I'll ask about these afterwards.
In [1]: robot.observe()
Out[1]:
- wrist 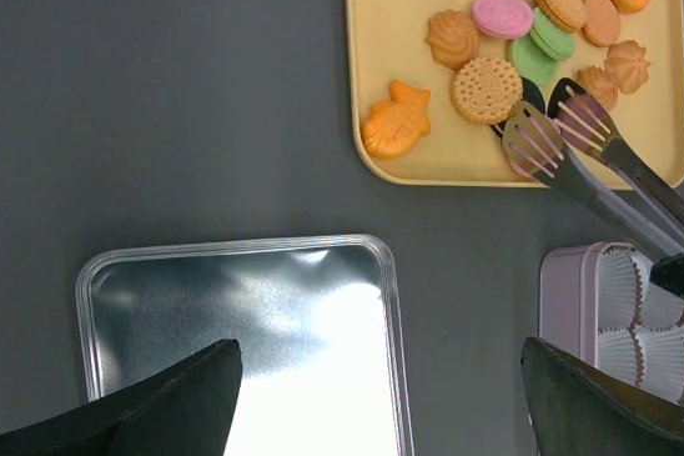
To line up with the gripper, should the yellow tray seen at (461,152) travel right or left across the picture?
left
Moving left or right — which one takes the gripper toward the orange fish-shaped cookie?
right
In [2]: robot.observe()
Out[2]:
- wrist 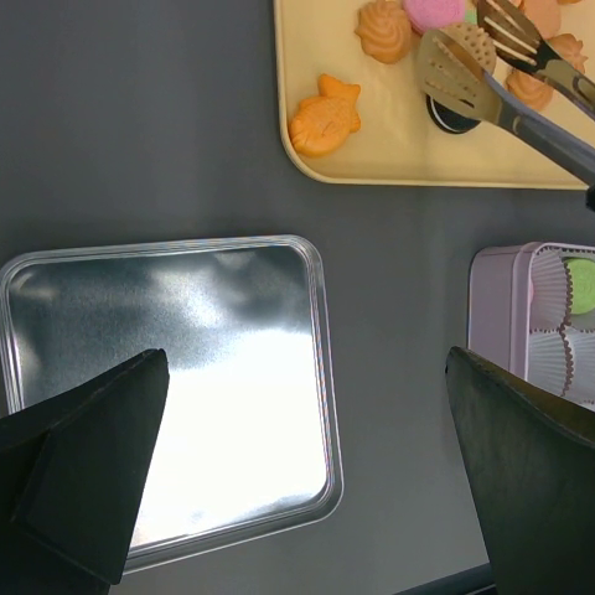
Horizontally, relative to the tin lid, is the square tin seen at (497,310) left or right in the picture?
right
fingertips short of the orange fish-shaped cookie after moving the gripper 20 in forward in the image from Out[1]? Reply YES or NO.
NO
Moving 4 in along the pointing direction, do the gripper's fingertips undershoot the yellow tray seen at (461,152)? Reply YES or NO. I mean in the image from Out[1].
YES
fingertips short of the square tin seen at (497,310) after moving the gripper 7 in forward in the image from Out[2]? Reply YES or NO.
NO
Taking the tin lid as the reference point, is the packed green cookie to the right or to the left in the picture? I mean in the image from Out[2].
right
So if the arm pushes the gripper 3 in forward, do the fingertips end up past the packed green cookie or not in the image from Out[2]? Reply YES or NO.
NO
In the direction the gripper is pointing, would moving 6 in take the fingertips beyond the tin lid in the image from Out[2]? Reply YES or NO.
YES
